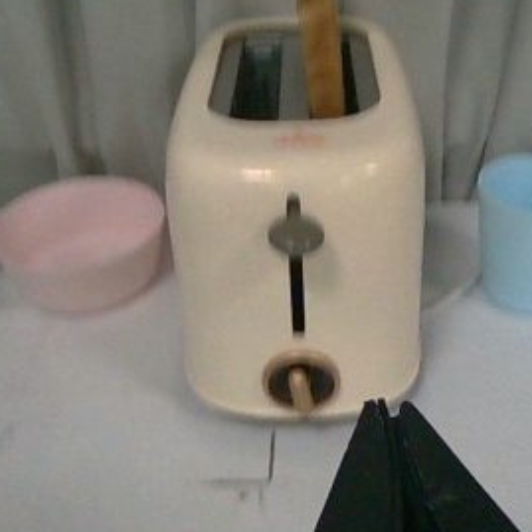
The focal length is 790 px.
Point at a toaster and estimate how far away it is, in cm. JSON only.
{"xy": [295, 212], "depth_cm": 34.6}
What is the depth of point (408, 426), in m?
0.09
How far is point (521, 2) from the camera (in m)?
0.51
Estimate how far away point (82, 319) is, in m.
0.51
